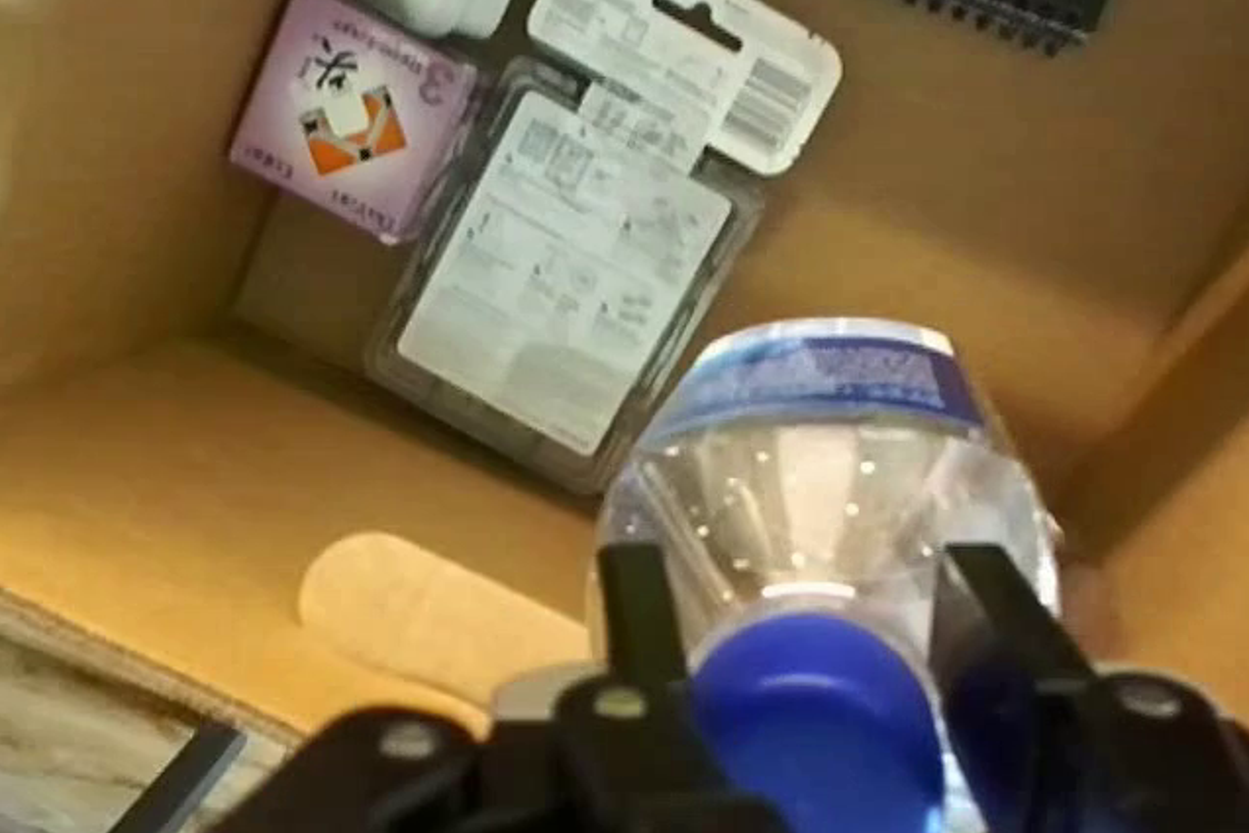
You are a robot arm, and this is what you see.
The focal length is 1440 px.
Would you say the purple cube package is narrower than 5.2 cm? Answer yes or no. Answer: No
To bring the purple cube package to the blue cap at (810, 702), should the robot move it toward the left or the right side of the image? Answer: Right
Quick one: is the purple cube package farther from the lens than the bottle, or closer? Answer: Farther
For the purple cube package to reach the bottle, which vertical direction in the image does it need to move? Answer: Down
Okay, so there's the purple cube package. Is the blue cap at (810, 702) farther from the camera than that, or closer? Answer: Closer
